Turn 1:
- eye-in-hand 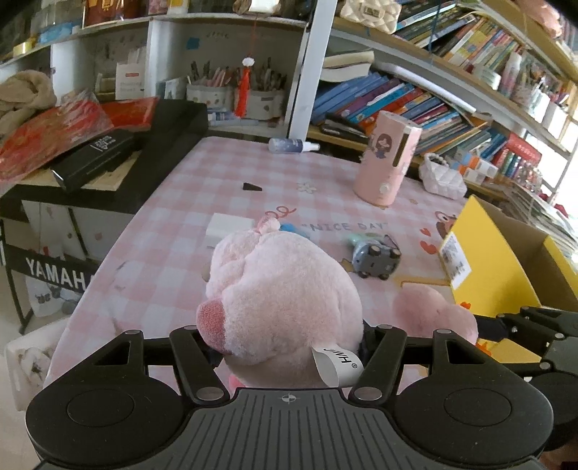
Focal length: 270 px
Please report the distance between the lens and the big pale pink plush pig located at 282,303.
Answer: Roughly 0.10m.
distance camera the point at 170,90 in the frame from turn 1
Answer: It's roughly 0.62m from the lens.
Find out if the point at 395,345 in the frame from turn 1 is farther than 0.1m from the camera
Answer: Nope
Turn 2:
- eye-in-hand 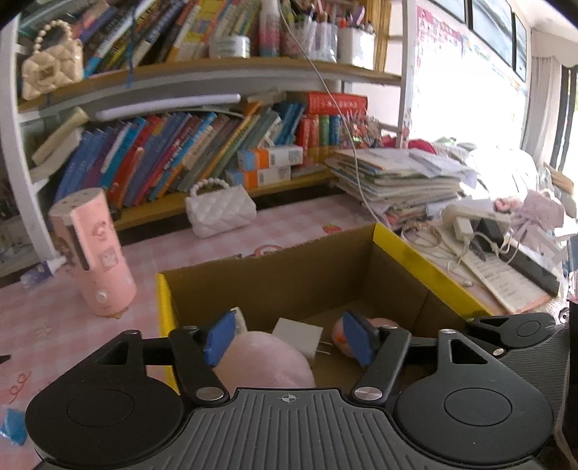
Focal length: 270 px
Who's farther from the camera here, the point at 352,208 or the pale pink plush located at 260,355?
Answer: That would be the point at 352,208.
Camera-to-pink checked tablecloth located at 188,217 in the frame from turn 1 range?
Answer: Roughly 0.35m.
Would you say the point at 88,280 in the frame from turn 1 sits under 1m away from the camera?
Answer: Yep
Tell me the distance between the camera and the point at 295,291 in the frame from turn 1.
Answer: 0.10m from the camera.
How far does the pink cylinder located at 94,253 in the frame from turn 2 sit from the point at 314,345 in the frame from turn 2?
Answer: About 0.28m.
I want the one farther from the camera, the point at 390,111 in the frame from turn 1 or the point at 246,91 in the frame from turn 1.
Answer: The more distant is the point at 390,111 in the frame from turn 1.
